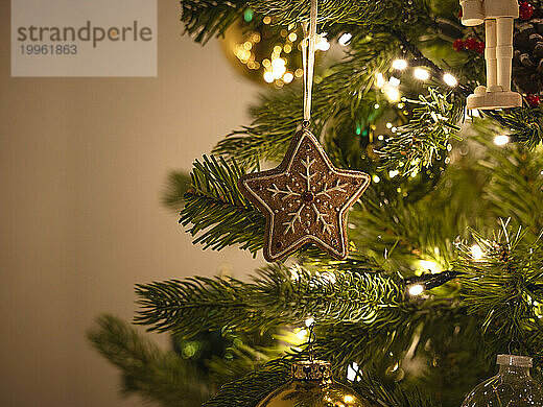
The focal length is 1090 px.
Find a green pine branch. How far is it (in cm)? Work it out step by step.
Position in the image: (262, 300)
Edges: (141, 308), (402, 291)
Size in the image = √((402 − 141)² + (308 − 291)²) = 262 px
True size ≈ 17.1 cm
Depth = focal length × true size ÷ size in the image = 1090 × 17.1 ÷ 262 = 71.1 cm
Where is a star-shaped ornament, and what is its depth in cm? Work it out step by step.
Position in the image: (304, 199)
Edges: (284, 257), (314, 137)
Size in the image = √((314 − 284)² + (257 − 137)²) = 124 px
True size ≈ 7.8 cm
Depth = focal length × true size ÷ size in the image = 1090 × 7.8 ÷ 124 = 68.6 cm
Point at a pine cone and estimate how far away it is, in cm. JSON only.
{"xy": [541, 55], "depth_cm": 73.1}
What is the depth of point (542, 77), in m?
0.733
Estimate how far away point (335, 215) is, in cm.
69.6
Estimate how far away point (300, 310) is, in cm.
69.8
